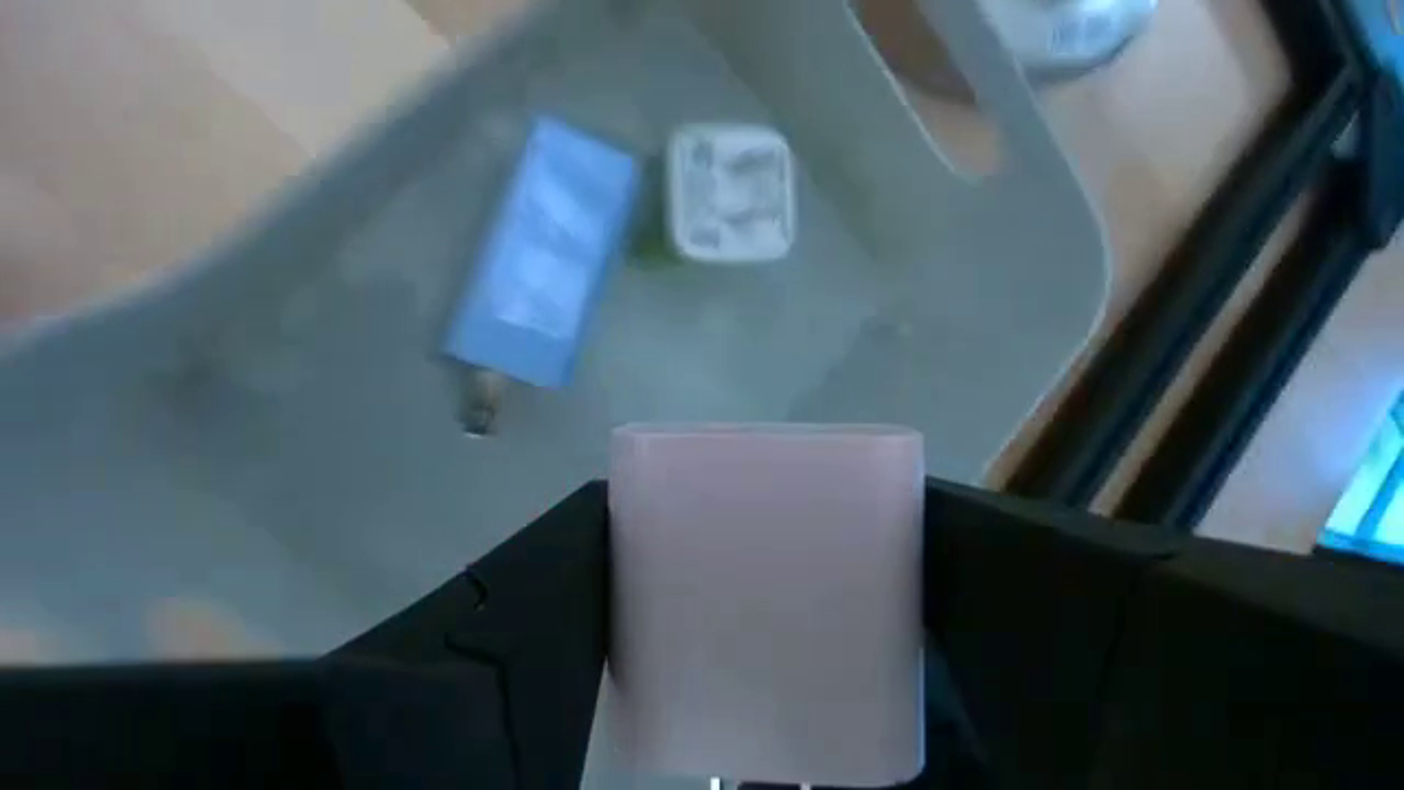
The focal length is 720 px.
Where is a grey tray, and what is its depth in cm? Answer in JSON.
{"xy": [264, 439], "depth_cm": 17.6}
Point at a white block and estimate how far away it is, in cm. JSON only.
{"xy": [762, 591], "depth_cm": 8.3}
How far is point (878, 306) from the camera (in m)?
0.24
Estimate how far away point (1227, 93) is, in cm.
30.4
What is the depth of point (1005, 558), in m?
0.08
